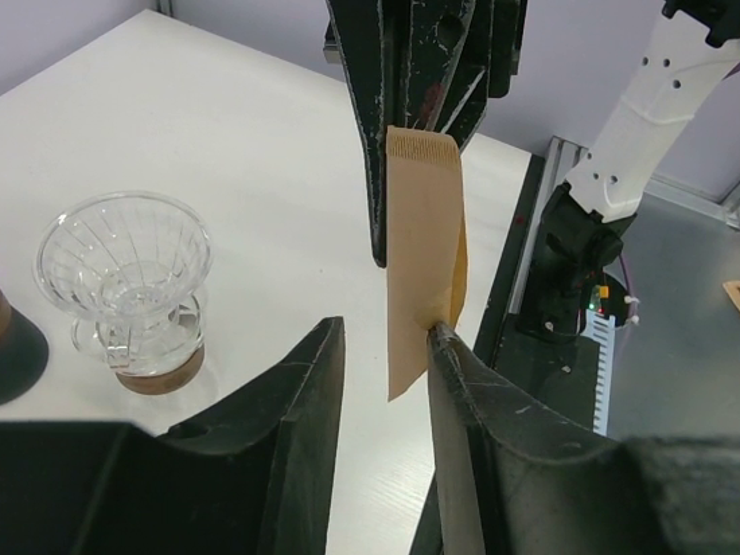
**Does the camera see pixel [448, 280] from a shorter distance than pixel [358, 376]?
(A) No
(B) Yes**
(B) Yes

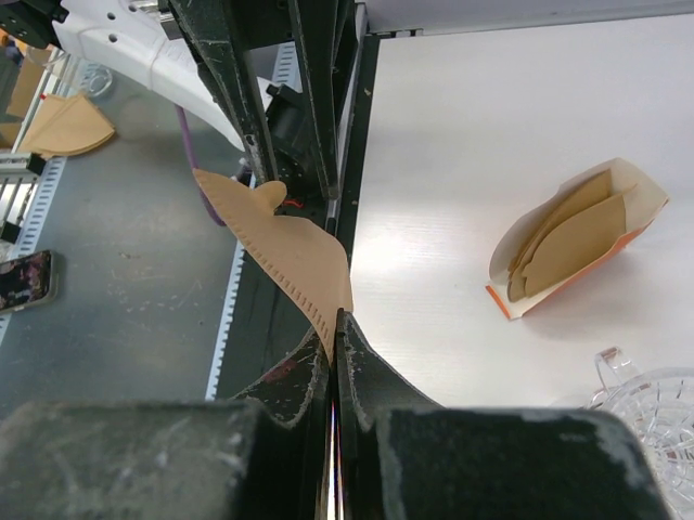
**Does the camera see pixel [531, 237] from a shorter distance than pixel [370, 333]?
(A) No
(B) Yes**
(B) Yes

